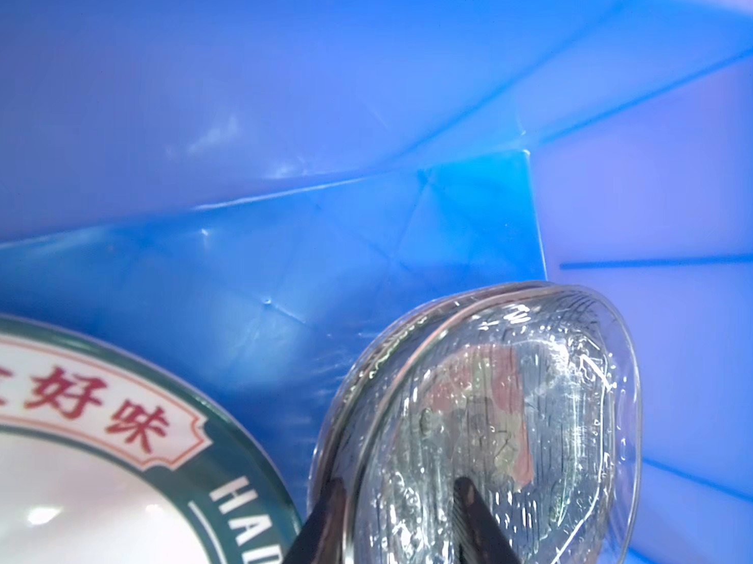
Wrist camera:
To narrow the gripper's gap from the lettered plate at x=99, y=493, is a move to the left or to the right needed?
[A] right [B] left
B
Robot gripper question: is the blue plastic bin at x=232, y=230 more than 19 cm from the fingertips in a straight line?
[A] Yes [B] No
B
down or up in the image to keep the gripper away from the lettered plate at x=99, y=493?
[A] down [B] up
A
